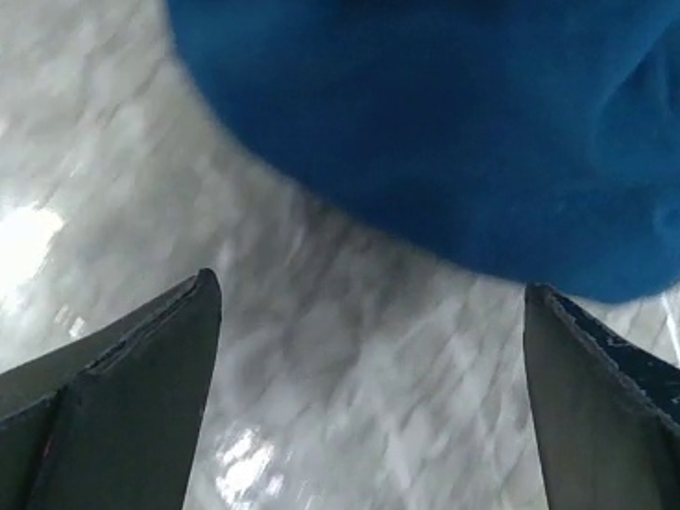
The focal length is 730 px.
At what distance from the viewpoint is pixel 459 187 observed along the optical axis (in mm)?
170

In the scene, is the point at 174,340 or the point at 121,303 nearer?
the point at 174,340

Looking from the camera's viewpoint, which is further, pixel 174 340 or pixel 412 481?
pixel 412 481

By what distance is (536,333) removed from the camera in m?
0.137

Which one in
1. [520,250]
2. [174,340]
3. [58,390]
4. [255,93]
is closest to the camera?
[58,390]

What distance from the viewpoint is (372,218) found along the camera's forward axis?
0.598ft

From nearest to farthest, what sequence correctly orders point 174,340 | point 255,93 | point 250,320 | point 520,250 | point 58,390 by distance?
1. point 58,390
2. point 174,340
3. point 255,93
4. point 520,250
5. point 250,320

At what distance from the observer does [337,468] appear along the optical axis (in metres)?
0.214

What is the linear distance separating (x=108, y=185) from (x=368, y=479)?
111 millimetres

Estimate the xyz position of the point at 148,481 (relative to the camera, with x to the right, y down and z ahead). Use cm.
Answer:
(-2.9, 3.4, 11.5)

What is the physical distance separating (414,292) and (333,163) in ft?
0.198

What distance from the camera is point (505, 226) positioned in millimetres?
178

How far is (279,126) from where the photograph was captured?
0.168m

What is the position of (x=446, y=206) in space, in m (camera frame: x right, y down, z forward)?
(0.026, -0.012, 0.175)

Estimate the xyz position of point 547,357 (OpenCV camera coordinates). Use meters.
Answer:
(0.037, 0.018, 0.127)

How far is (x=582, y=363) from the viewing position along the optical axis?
101 mm

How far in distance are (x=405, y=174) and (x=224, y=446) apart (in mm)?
93

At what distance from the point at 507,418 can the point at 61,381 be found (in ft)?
0.532

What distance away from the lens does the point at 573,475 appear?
0.107m

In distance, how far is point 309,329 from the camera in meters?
0.210

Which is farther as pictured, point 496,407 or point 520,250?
point 496,407

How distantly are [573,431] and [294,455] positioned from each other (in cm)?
11.9

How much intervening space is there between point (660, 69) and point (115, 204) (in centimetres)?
14.6
